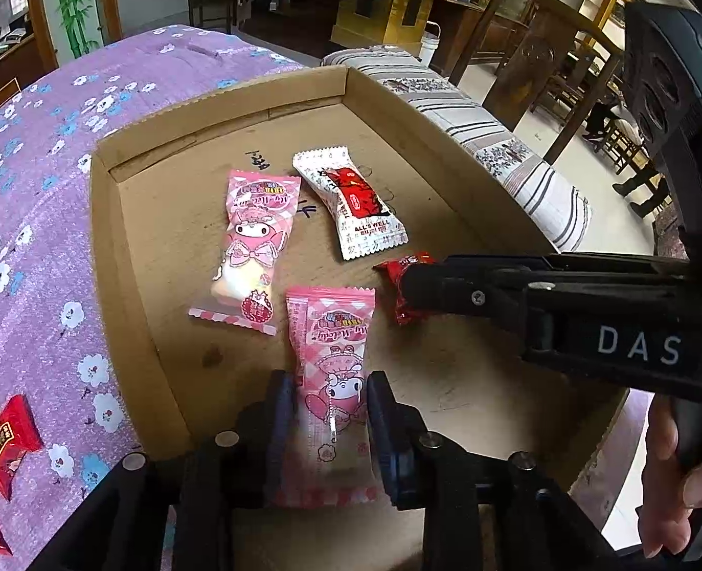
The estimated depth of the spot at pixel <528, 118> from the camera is two hundred seventeen centimetres.
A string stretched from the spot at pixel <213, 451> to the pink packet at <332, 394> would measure five centimetres.
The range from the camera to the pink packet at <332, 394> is eleven centimetres.
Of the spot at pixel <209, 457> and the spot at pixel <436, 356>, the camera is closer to the spot at pixel <209, 457>.
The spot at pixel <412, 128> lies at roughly twenty centimetres from the camera.
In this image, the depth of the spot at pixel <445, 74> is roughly two hundred thirteen centimetres.
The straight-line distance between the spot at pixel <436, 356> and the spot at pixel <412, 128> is fifteen centimetres.
